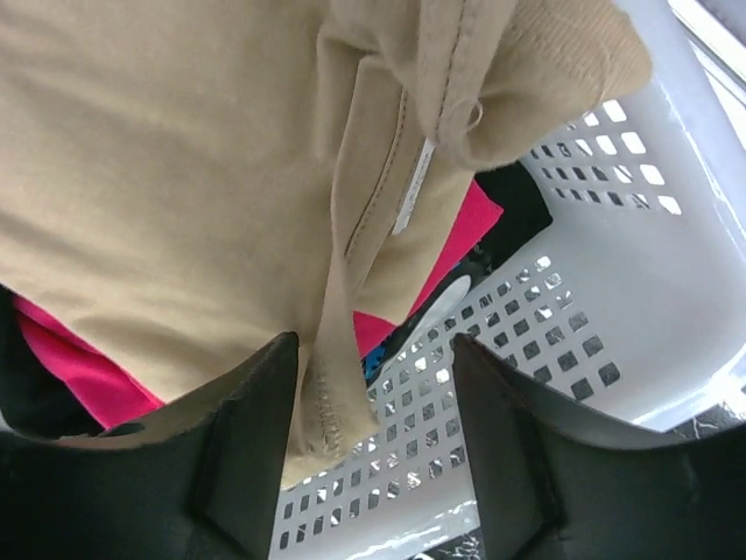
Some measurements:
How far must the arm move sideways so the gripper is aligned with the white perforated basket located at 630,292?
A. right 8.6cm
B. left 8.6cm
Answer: A
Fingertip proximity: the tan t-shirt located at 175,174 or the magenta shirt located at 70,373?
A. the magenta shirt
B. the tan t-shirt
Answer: B
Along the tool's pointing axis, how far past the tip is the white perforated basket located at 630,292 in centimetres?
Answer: 1.4cm
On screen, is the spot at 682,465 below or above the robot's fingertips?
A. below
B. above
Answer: A
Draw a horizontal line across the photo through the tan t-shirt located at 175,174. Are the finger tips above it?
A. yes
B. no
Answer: B
